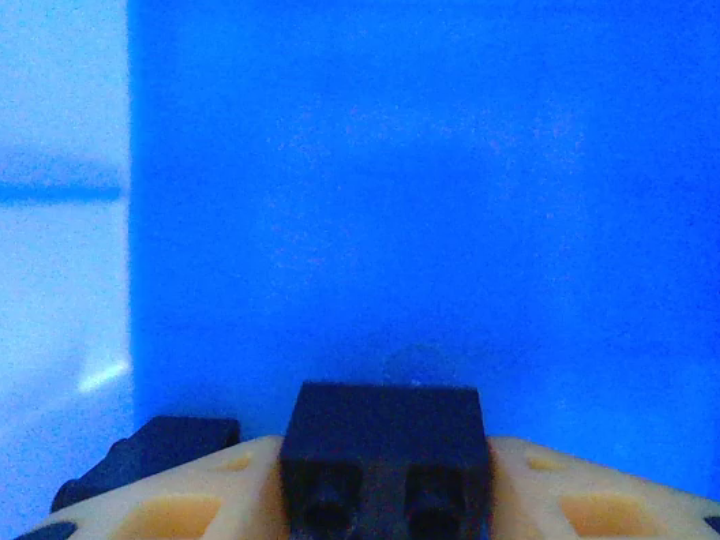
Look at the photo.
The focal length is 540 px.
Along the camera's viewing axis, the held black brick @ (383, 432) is 3.1in out.
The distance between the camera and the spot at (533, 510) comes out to 2.6in.
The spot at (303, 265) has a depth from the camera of 4.4in.
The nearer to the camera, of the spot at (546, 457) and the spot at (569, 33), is the spot at (546, 457).
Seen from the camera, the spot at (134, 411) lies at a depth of 4.7in.
